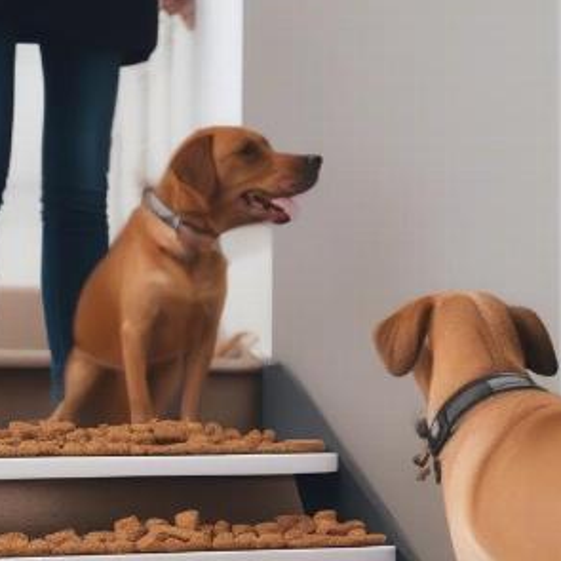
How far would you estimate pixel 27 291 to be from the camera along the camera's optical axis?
4.55m

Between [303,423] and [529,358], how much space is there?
0.69 m

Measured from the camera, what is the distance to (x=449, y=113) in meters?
3.26

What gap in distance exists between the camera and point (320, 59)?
3211 millimetres

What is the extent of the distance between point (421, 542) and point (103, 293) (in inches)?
32.1

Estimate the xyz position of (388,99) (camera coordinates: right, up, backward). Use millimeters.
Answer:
(213, 355, -3234)

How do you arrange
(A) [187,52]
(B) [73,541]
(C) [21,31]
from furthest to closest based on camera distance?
(A) [187,52] > (C) [21,31] > (B) [73,541]

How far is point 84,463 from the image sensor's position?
2503mm

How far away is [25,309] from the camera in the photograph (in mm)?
4536

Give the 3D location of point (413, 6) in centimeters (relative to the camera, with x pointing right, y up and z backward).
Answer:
(26, 54, -326)

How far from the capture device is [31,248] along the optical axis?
509 centimetres

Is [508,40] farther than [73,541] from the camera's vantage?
Yes

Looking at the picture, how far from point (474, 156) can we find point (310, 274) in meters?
0.42

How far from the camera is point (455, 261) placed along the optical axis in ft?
10.6

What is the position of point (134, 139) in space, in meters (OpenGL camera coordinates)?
(-0.45, 0.44, -5.09)

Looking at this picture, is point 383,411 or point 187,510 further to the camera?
point 383,411

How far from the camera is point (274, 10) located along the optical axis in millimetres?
3193

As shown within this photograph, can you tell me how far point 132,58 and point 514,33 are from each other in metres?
0.77

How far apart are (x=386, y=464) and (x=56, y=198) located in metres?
0.81

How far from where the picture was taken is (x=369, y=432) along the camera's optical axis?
314cm

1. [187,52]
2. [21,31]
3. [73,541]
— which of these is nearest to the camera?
[73,541]

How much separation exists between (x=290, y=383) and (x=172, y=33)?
2122mm

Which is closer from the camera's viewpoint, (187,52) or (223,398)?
(223,398)
